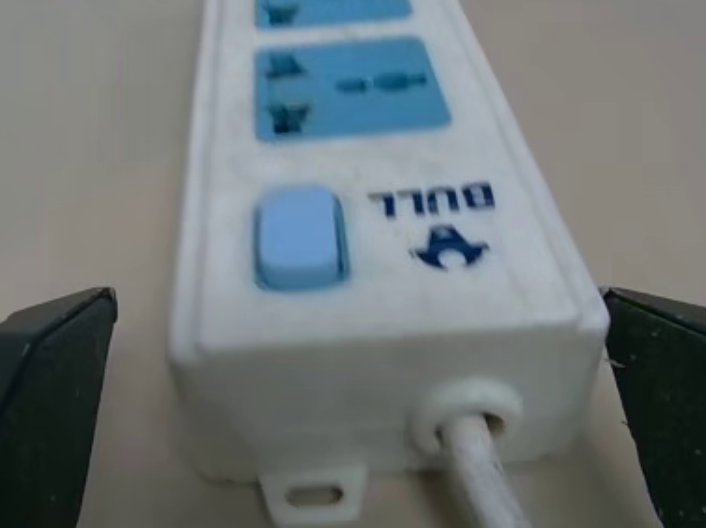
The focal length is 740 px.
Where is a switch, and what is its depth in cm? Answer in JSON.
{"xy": [297, 219], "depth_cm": 10.0}
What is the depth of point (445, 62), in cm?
13.1
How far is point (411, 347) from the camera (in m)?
0.09
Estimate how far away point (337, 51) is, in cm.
13.6
